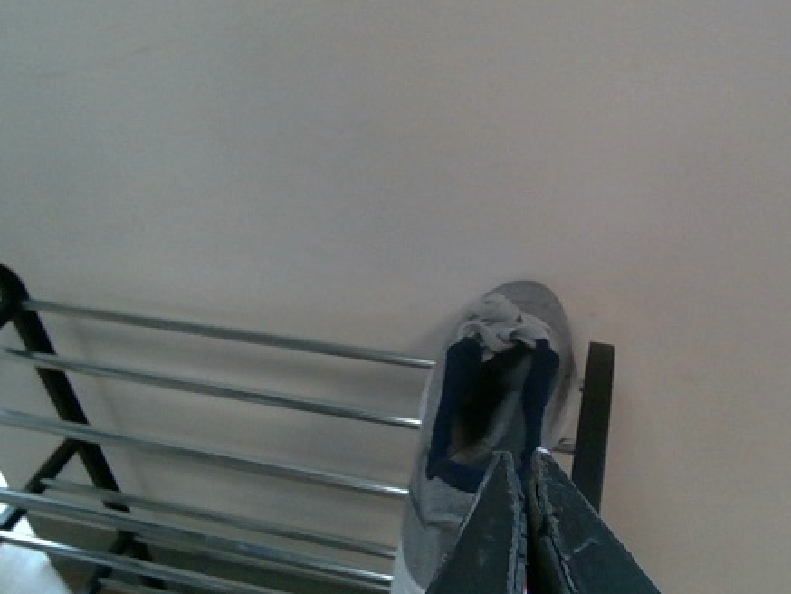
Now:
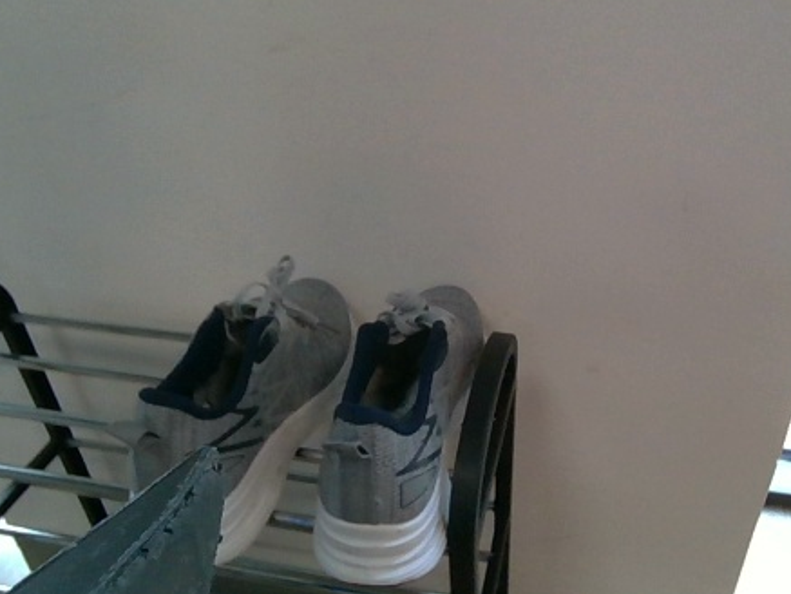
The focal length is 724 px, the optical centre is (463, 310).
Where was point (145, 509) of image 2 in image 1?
on the gripper
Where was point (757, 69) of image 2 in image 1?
out of view
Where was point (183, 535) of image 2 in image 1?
on the gripper
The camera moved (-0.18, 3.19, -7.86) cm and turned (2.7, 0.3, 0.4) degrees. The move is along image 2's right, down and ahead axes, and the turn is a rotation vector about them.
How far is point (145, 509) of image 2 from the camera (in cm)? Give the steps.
In image 1: it moves with the camera, so can't triangulate
Depth ~ 8.5 cm
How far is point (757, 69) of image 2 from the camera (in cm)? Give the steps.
In image 1: out of view, so can't triangulate
Depth ~ 48.4 cm
